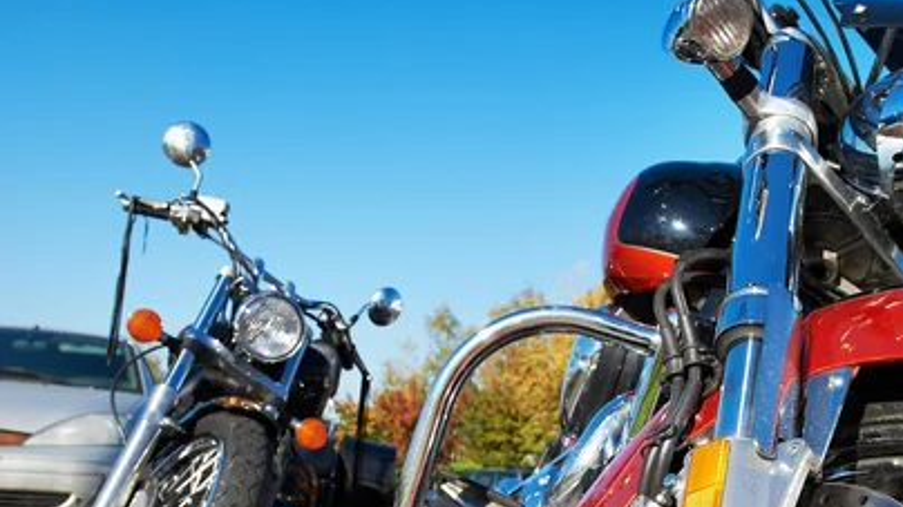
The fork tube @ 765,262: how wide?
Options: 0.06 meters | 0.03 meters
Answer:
0.06 meters
